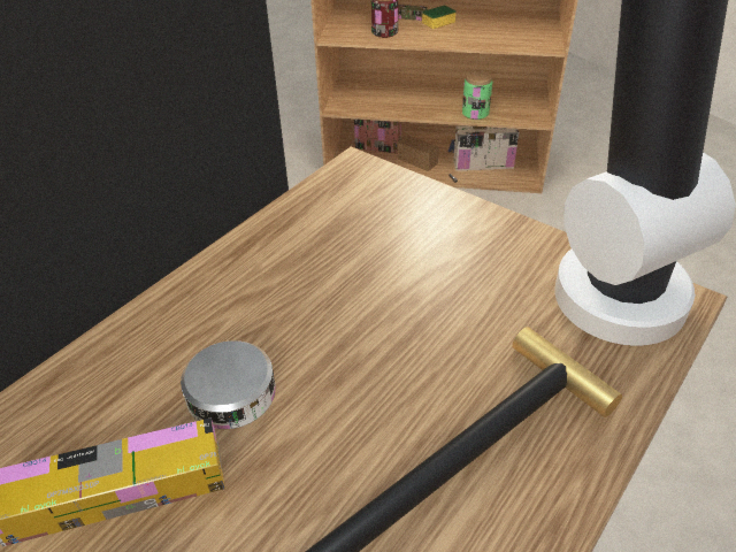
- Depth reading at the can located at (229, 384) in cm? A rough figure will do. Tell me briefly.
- Depth: 62 centimetres.
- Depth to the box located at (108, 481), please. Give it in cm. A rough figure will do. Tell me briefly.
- Approximately 55 centimetres.
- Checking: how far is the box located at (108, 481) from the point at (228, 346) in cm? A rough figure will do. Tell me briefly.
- About 16 centimetres apart.
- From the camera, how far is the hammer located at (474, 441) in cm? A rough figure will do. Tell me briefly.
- 59 centimetres.
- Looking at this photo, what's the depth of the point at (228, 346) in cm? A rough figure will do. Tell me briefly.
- 66 centimetres from the camera.
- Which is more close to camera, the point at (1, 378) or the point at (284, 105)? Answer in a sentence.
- I'd say the point at (1, 378).
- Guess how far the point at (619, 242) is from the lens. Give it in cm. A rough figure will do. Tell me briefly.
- Around 63 centimetres.
